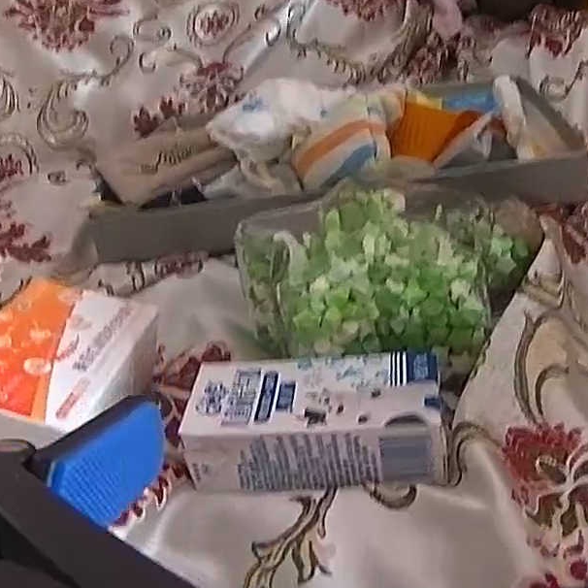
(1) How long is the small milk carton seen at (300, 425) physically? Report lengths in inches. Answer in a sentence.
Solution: Physically, the small milk carton seen at (300, 425) is about 4.4 in in length.
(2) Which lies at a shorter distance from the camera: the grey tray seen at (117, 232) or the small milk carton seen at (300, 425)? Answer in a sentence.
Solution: In this photo, of the grey tray seen at (117, 232) and the small milk carton seen at (300, 425), the one closer to the camera is the small milk carton.
